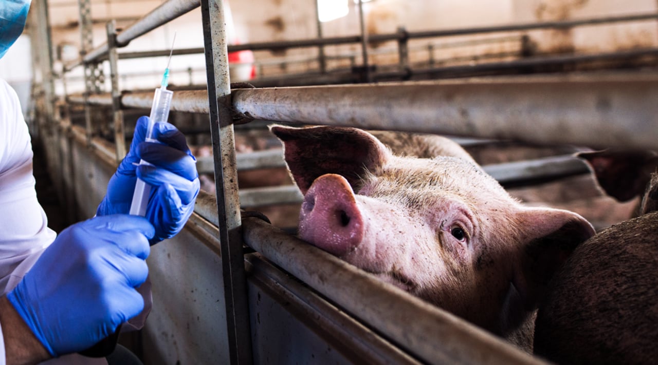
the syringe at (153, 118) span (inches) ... 6.8
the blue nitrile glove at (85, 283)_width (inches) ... 3.6
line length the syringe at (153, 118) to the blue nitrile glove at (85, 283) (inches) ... 6.7
